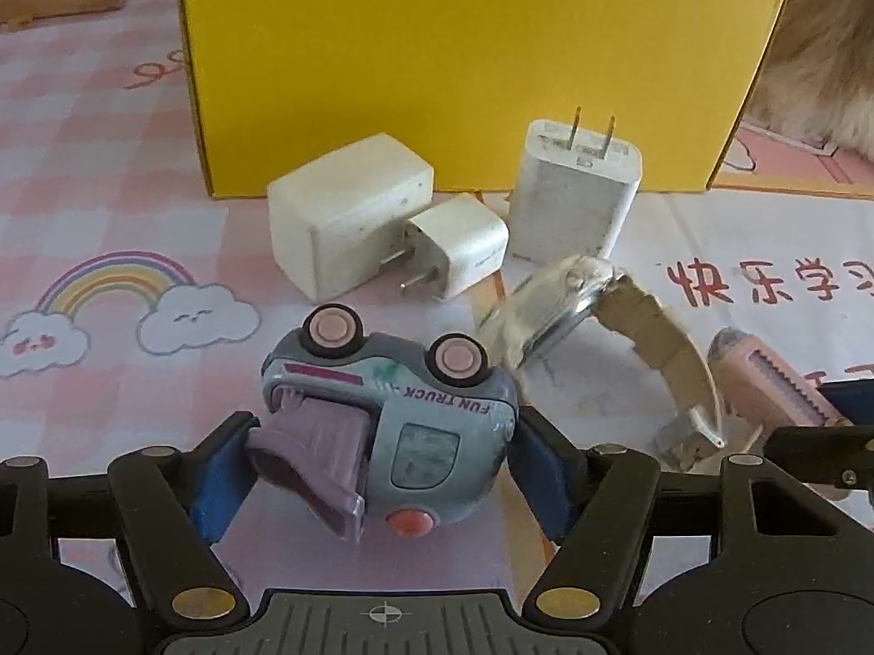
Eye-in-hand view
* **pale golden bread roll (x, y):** Not in frame.
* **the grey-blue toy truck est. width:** 5 cm.
